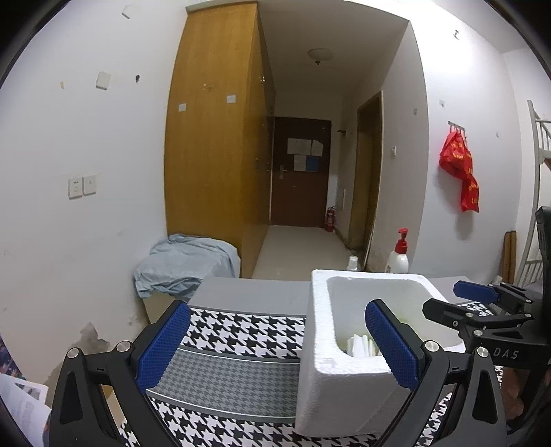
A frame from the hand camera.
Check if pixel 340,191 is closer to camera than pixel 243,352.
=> No
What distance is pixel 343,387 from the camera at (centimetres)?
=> 12.9
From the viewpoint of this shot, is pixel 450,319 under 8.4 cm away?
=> No
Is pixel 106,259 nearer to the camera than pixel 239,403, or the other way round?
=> pixel 239,403
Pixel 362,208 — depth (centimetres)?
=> 273.0
